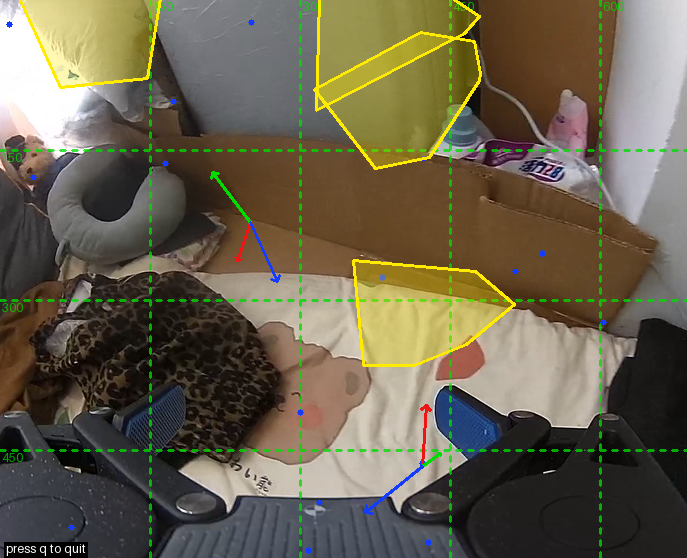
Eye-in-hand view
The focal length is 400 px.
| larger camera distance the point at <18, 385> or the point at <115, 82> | point at <115, 82> |
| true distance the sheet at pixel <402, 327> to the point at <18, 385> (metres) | 0.66 |
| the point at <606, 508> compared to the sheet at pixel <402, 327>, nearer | point at <606, 508> |
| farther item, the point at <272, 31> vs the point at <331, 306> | point at <331, 306> |
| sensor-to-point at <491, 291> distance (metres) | 0.61 |
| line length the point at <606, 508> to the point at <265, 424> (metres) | 0.54 |
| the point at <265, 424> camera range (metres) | 0.53 |
